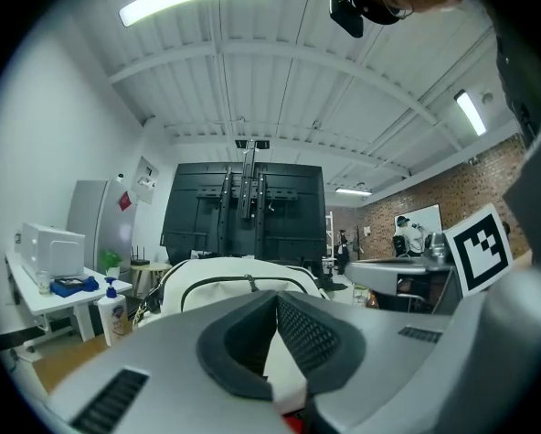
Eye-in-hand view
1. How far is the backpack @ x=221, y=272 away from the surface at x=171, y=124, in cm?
296.8 centimeters.
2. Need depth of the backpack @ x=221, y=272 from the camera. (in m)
0.265 meters.
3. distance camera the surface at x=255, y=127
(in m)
2.214 meters.
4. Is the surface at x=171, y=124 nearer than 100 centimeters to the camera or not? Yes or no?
No.
